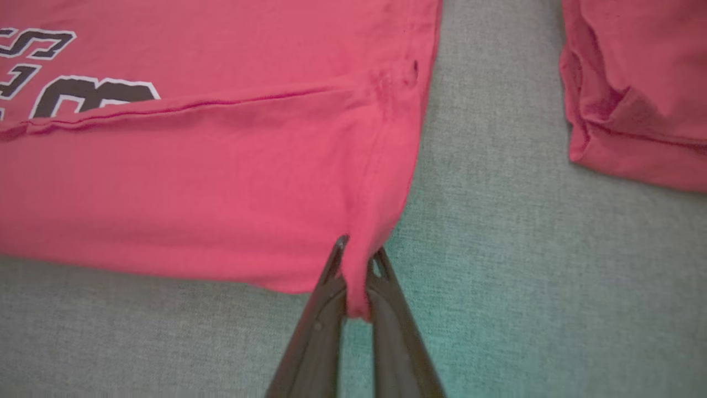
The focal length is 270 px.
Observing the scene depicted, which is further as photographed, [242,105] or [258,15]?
[258,15]

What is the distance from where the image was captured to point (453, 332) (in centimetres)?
11.7

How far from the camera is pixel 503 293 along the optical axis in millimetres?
120

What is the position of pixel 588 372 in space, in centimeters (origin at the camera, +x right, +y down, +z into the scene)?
(10.1, 6.5, 11.3)

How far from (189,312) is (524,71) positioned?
8.24 inches

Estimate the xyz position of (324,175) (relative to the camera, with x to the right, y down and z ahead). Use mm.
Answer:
(-13, -20, 122)

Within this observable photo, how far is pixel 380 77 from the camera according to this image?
0.425ft

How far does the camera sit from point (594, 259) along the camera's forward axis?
0.12 meters

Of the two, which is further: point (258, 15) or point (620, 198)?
point (258, 15)

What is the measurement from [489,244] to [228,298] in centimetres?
12.1

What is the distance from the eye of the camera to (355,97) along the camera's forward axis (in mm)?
127

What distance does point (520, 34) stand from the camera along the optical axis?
15.2 cm

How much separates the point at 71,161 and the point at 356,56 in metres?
0.15

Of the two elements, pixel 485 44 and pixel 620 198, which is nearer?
pixel 620 198

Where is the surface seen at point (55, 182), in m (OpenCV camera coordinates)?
(-0.142, -0.018, 0.123)

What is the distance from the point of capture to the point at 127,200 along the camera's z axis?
0.398 feet

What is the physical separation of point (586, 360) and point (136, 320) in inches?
7.93

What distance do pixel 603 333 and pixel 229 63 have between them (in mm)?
223

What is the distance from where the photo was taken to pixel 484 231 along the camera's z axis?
126mm

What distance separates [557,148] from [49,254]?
25.0 cm

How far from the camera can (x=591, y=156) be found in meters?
0.13
